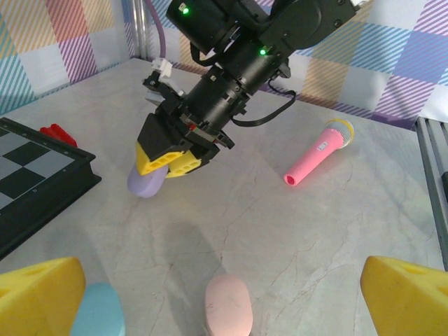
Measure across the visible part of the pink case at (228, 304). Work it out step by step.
Real size ~ 4.1 cm
Edge pixels: (204, 304), (251, 304)
Apparent size = 251 - 204 = 47 px
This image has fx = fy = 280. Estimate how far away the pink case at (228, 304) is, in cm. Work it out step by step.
Distance from the camera = focal length * real size / apparent size = 280 * 4.1 / 47 = 24.4 cm
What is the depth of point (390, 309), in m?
0.079
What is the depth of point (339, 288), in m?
0.286
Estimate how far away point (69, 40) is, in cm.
59.2
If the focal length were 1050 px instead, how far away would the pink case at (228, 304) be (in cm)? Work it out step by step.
Distance from the camera = focal length * real size / apparent size = 1050 * 4.1 / 47 = 91.6 cm
